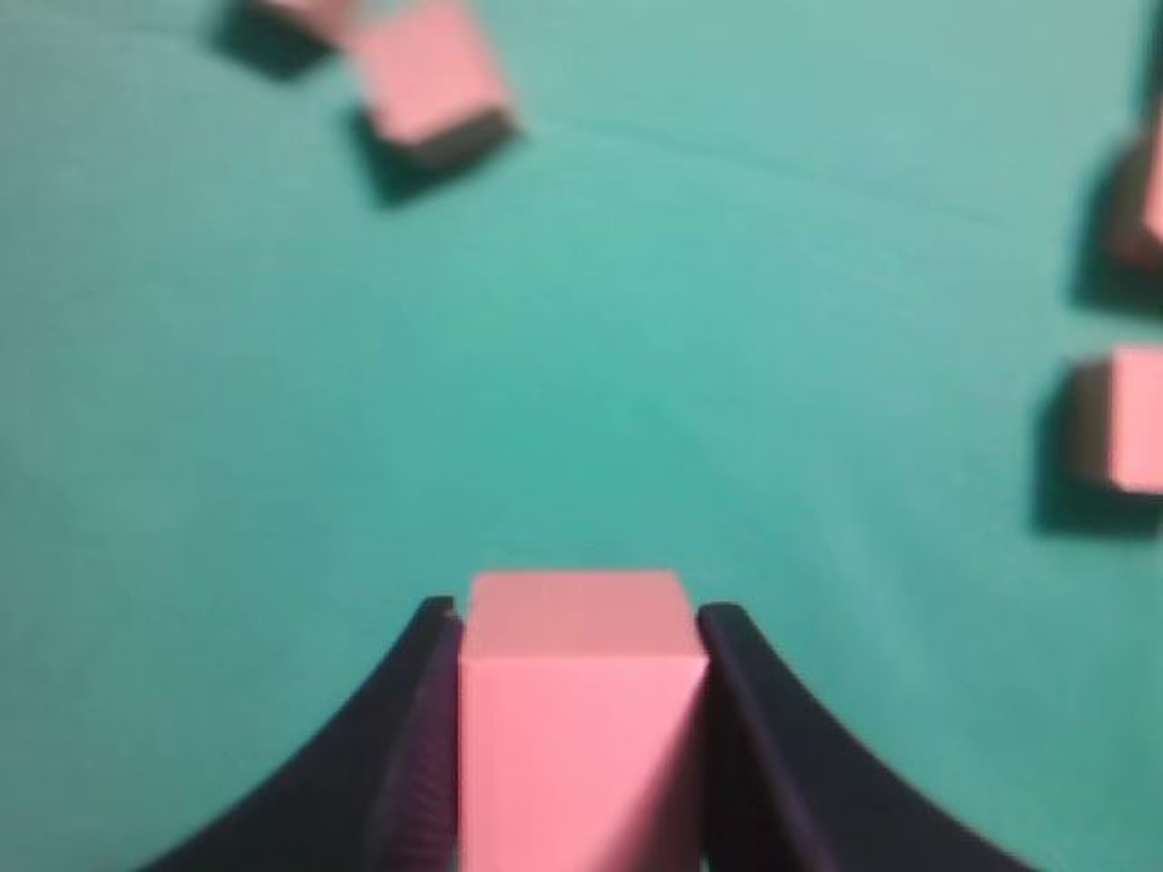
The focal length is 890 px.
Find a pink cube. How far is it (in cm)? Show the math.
Location: (584, 663)
Endpoints: (462, 722), (700, 722)
Size in pixels = 700 − 462 = 238 px
Actual size ≈ 2.7 cm
Distance = focal length × actual size / size in pixels = 890 × 2.7 / 238 = 10.1 cm
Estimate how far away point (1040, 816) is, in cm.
23.6
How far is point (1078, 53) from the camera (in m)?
0.227
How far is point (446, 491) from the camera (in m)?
0.258
